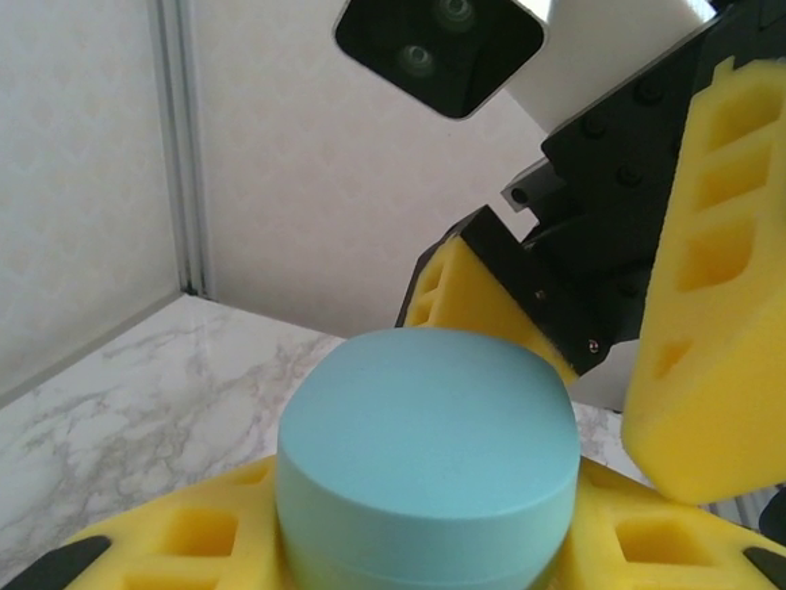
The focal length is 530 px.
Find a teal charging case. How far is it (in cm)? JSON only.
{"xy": [428, 459], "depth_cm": 5.9}
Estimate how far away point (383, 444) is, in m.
0.061
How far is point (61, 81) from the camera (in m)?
0.542
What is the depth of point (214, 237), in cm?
79.7
